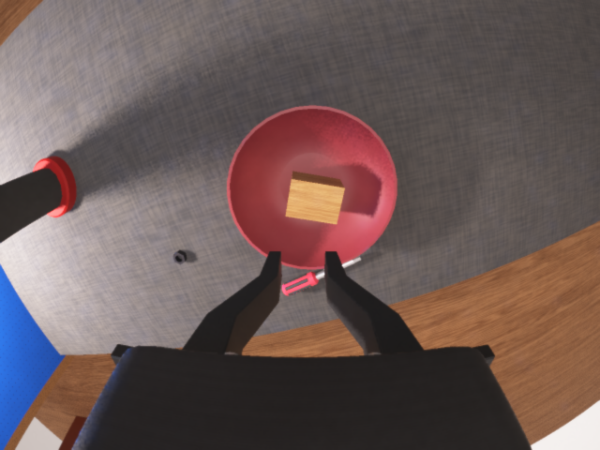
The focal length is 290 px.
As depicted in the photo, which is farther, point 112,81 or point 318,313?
point 318,313

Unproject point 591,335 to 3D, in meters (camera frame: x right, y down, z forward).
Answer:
(2.398, 0.907, 1.402)

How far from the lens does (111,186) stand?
32.7cm

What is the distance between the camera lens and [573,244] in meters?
1.075

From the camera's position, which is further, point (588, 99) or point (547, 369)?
point (547, 369)

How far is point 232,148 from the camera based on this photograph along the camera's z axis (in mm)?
312

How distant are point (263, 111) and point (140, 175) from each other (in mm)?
174

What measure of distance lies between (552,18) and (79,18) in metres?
0.651

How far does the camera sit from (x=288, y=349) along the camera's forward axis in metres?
1.285

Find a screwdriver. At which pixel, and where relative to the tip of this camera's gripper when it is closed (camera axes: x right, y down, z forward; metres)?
(308, 279), offset (0.010, 0.050, 0.221)

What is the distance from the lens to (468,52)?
26.1 cm

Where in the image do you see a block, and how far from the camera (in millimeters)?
[315,198], 289 millimeters

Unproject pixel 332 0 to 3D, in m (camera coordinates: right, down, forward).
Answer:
(0.035, -0.241, 0.246)

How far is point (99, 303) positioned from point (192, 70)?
0.401 m

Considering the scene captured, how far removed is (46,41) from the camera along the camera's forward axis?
24.1cm

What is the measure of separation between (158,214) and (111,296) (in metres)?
0.193

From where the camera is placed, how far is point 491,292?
1170 millimetres

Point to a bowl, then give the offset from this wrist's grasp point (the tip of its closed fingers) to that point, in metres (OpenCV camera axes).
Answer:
[315, 154], offset (0.015, -0.096, 0.174)

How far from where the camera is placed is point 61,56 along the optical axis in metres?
0.254

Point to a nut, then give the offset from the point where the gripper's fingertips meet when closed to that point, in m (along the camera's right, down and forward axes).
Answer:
[178,259], offset (-0.164, 0.027, 0.228)

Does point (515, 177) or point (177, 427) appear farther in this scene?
point (515, 177)
